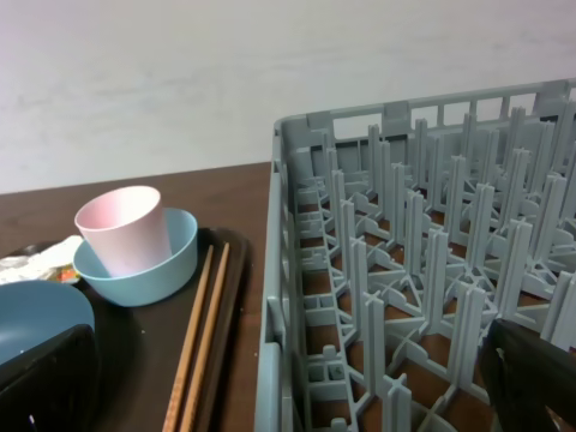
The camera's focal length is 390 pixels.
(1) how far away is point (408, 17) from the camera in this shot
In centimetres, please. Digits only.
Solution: 51.8
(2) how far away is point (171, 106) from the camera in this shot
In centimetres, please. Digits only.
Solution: 57.9
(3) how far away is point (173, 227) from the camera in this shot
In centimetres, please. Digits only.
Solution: 40.2
